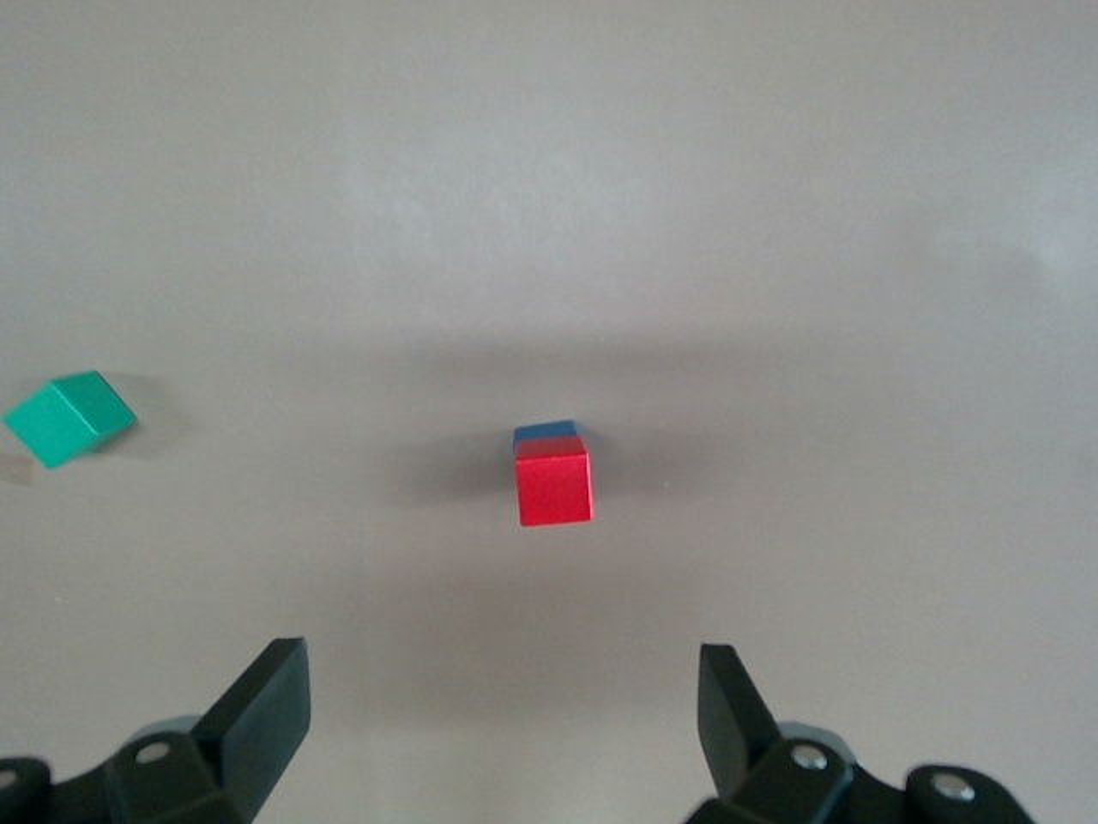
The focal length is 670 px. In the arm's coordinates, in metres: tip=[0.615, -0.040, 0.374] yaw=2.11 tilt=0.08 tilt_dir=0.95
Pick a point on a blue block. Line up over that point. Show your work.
Blue block: at (546, 431)
Where the gripper would land: (519, 400)
Gap right in the image ≈ 0.021 m
Gap up in the image ≈ -0.020 m
Image right, in the arm's axes = (cos(yaw), sin(yaw)) = (cos(2.11), sin(2.11)) = (-0.513, 0.858)
Image up, in the arm's axes = (-sin(yaw), cos(yaw)) = (-0.858, -0.513)
Move = gap right · image right + gap up · image up = 0.021 · (-0.513, 0.858) + (-0.020) · (-0.858, -0.513) = (0.006, 0.028) m
Goal = tip + move = (0.615, -0.040) + (0.006, 0.028) = (0.621, -0.012) m
Distance to move = √(0.006² + 0.028²) = 0.029 m
Lined up to begin with (within 0.02 m)? 0.029 ≥ 0.02, so no
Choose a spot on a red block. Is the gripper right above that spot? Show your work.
Red block: at (555, 478)
Where the gripper would land: (519, 400)
Gap right in the image ≈ 0.024 m
Gap up in the image ≈ -0.036 m
Image right, in the arm's axes = (cos(yaw), sin(yaw)) = (cos(2.11), sin(2.11)) = (-0.513, 0.858)
Image up, in the arm's axes = (-sin(yaw), cos(yaw)) = (-0.858, -0.513)
Move = gap right · image right + gap up · image up = 0.024 · (-0.513, 0.858) + (-0.036) · (-0.858, -0.513) = (0.019, 0.039) m
Goal = tip + move = (0.615, -0.040) + (0.019, 0.039) = (0.634, -0.001) m
Distance to move = √(0.019² + 0.039²) = 0.043 m
Lined up (within 0.02 m)? 0.043 ≥ 0.02, so no
